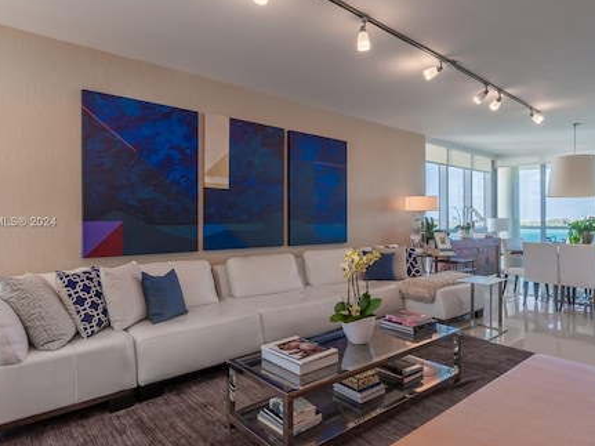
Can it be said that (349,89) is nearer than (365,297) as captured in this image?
No

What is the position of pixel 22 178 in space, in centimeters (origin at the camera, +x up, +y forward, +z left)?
(33, 295, 201)

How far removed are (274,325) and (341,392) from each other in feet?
3.10

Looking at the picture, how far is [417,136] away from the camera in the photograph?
20.0ft

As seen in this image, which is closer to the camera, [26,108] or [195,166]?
[26,108]

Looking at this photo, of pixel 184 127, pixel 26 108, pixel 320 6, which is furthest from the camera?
pixel 184 127

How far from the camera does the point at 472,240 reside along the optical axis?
6.30 metres

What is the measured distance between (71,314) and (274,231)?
214 cm

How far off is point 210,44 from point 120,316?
7.05 feet

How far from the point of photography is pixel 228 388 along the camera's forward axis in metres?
2.19

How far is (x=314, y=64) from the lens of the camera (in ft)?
11.0

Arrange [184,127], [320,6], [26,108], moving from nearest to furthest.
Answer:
[320,6]
[26,108]
[184,127]

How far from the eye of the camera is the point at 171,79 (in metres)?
3.62

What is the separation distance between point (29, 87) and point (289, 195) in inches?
97.5

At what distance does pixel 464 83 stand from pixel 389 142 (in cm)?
189

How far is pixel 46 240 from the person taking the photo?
3.05 meters

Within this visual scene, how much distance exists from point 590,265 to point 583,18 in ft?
9.28

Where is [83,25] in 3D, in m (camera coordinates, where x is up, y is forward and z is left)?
(1.40, 2.80, 1.50)

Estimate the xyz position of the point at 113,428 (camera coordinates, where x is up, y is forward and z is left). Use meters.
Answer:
(-1.19, 2.28, 1.06)

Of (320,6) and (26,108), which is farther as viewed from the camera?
(26,108)

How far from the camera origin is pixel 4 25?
2.86m

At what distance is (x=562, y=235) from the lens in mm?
7667

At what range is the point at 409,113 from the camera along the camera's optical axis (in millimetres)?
4962
